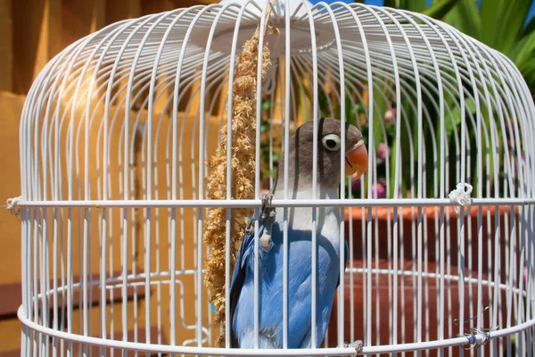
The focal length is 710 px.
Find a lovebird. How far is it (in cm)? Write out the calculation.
Position in the image: (296, 244)
Endpoints: (262, 346), (337, 120)
Size in pixels = √((337 - 262)² + (346 - 120)²) = 238 px
Physical size ≈ 12.0 cm
Distance from the camera = focal length · physical size / size in pixels = 710 · 12.0 / 238 = 35.8 cm
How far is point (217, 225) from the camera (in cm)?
35.5
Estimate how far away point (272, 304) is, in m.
0.352
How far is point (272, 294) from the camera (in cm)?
35.1
